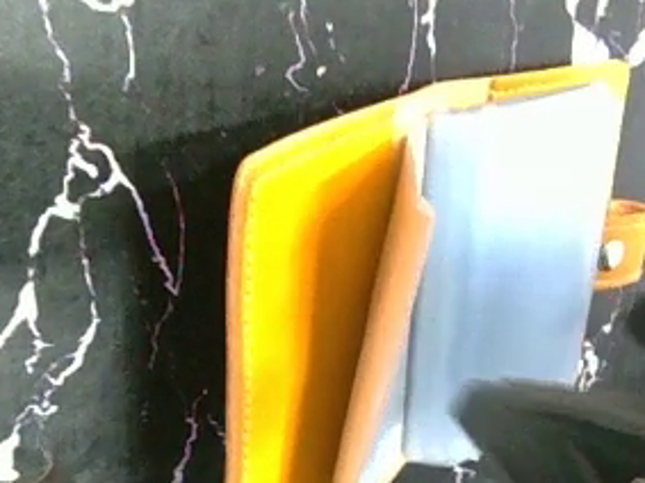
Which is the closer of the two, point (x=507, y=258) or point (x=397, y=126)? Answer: Point (x=397, y=126) is closest.
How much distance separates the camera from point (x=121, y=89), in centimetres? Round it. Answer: The depth is 19 centimeters.
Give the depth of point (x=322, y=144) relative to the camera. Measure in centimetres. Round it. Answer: 19 centimeters from the camera.
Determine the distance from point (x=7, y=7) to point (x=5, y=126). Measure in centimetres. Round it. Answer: Roughly 2 centimeters in a straight line.
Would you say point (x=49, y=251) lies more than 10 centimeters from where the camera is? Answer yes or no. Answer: Yes
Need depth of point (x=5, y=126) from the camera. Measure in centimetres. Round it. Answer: Roughly 17 centimeters.
